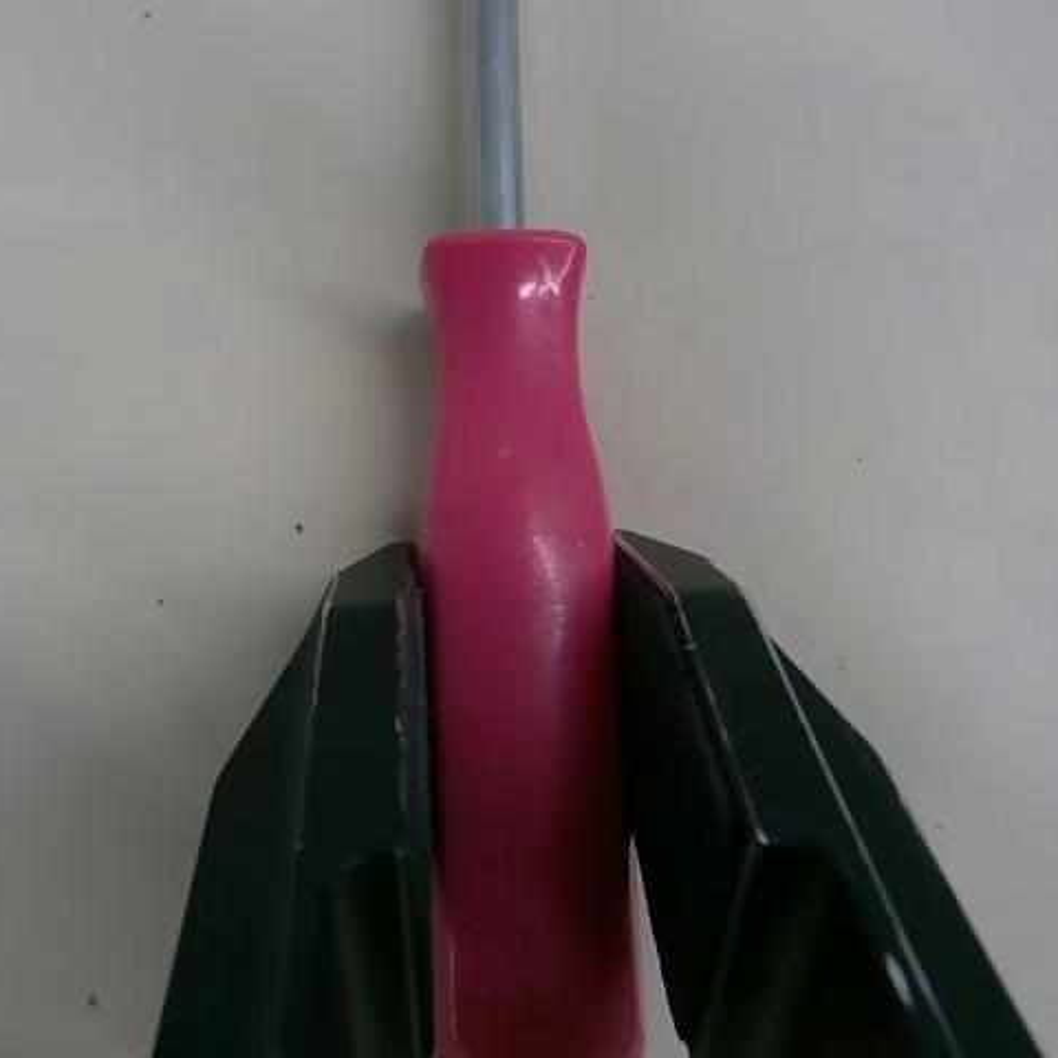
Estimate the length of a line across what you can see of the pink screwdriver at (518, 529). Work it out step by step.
Physical span ≈ 1.9 cm
Edges: (421, 533), (608, 527)
Span in the image = √((608 - 421)² + (533 - 527)²) = 187 px
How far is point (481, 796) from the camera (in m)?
0.079
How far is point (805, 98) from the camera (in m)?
0.126
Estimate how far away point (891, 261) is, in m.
0.123
